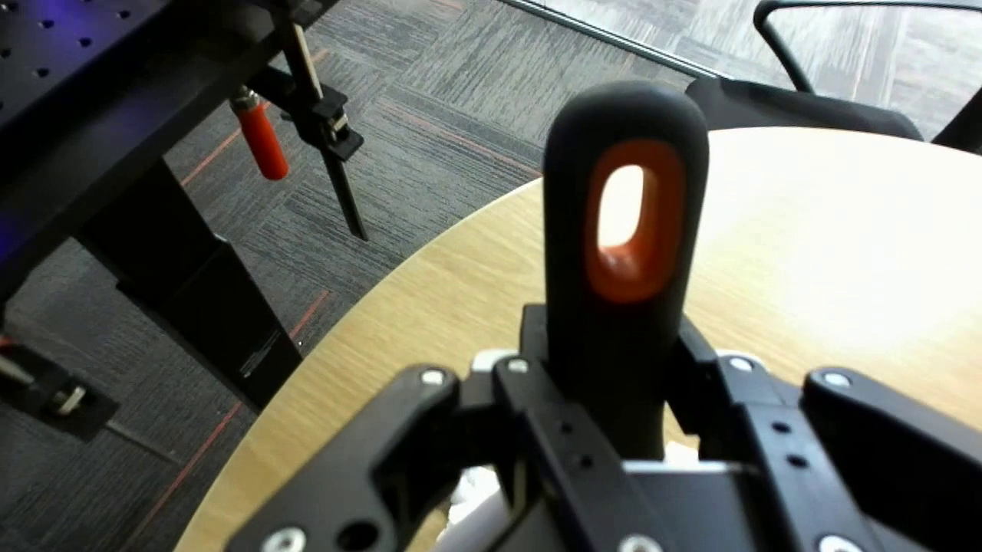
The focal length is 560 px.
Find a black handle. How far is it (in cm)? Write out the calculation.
Pixel: (617, 330)
Edges: (544, 255), (688, 278)
Apparent size = √((688 - 544)² + (278 - 255)²) = 146 px
True size ≈ 3.2 cm
Depth = focal length · true size / apparent size = 560 · 3.2 / 146 = 12.3 cm
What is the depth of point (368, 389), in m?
0.344
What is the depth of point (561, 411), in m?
0.101
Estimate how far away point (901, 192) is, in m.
0.457
